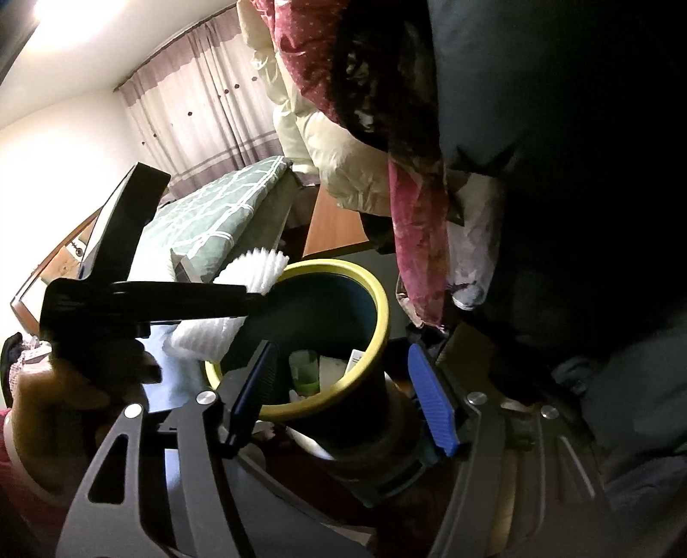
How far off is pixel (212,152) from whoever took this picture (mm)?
2660mm
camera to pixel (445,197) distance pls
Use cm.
17.8cm
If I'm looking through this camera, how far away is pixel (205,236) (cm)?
101.2cm
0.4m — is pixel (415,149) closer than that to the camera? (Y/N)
Y
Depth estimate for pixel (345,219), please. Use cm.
74.6cm
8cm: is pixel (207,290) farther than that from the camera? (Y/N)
Y
